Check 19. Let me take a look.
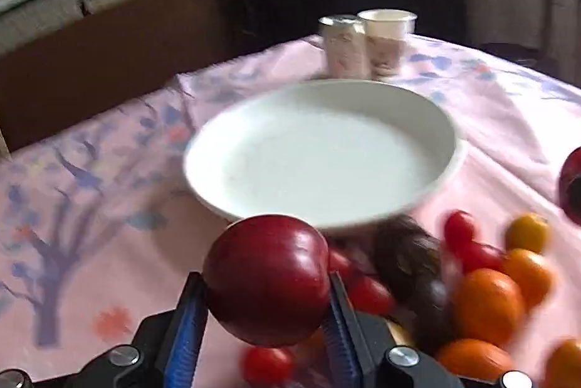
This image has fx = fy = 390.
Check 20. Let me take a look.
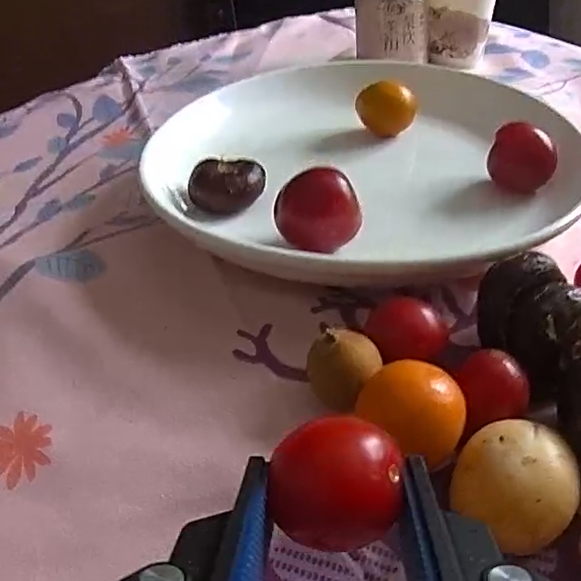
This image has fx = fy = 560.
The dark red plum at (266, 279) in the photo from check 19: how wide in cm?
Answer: approximately 3.6 centimeters
